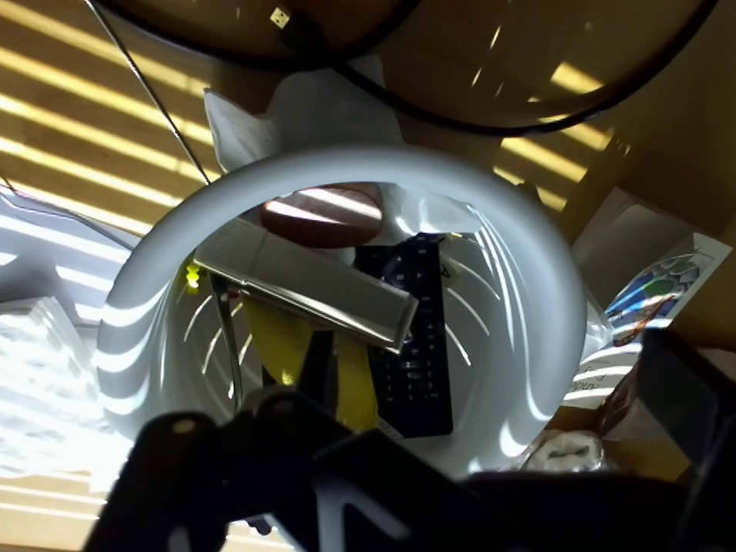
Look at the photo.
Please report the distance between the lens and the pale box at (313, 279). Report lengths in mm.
316 millimetres

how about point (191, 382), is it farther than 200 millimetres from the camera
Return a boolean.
true

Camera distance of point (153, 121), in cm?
38 centimetres

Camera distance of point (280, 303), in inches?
13 inches

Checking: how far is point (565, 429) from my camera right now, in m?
0.62 metres

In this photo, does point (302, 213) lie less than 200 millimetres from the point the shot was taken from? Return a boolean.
false

